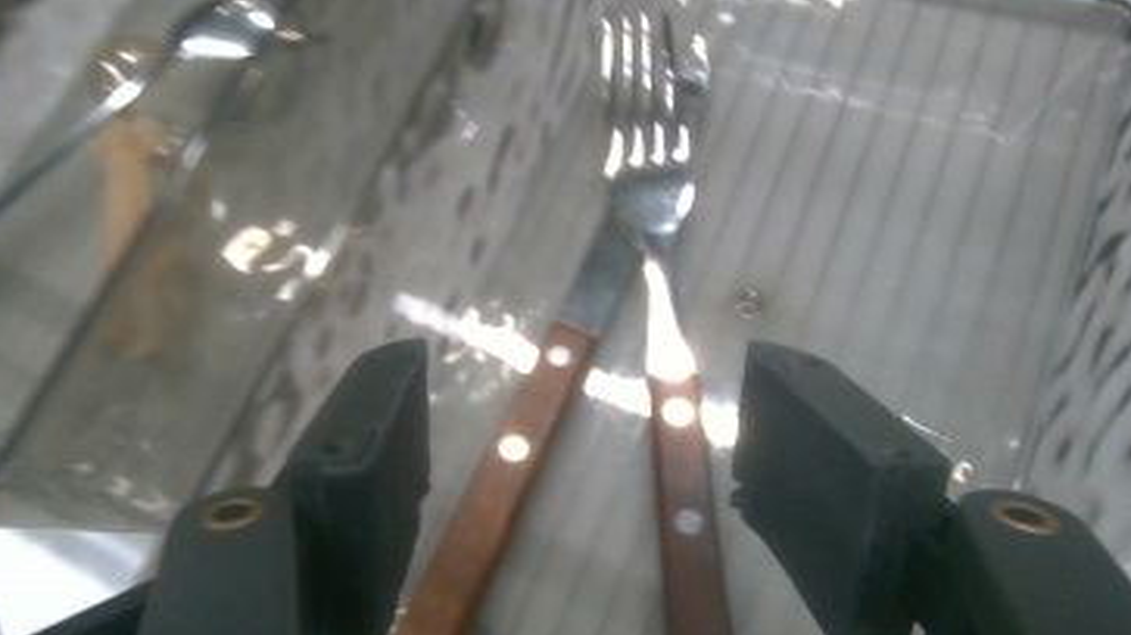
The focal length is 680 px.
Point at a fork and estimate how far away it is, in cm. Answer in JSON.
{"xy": [652, 82], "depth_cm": 21.7}
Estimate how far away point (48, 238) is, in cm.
23.9
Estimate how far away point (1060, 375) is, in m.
0.163
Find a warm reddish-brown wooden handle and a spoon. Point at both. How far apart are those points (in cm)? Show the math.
Warm reddish-brown wooden handle: pixel (437, 617), depth: about 16.9 cm
Spoon: pixel (222, 29), depth: about 25.1 cm
Difference in the image plane: about 20.7 cm
Depth difference = 25.1 - 16.9 = 8.2 cm
Distance = sqrt(difference in the image plane^2 + depth difference^2) = sqrt(20.7^2 + 8.2^2) = 22.3 cm
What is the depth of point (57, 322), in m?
0.228
